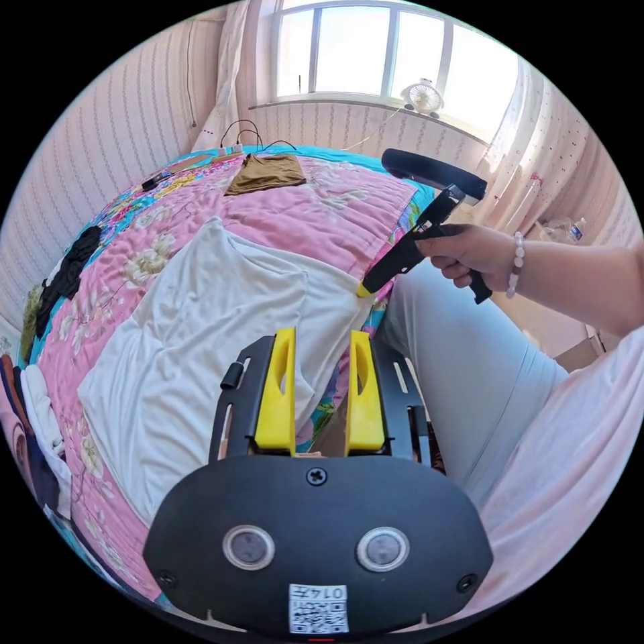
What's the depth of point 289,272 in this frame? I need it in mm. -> 265 millimetres
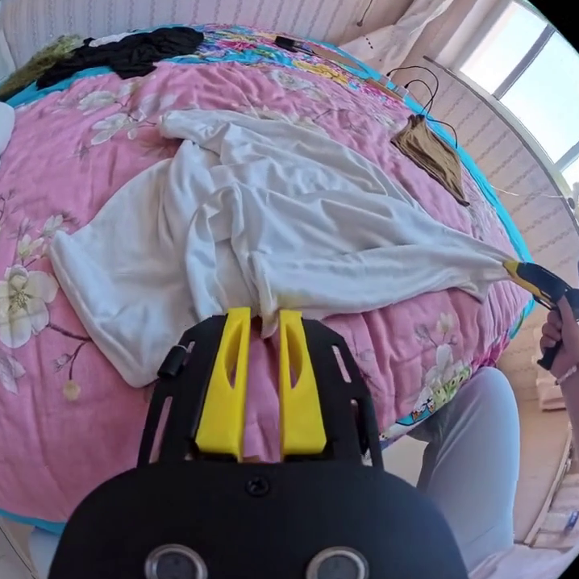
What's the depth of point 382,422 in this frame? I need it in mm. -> 188 millimetres
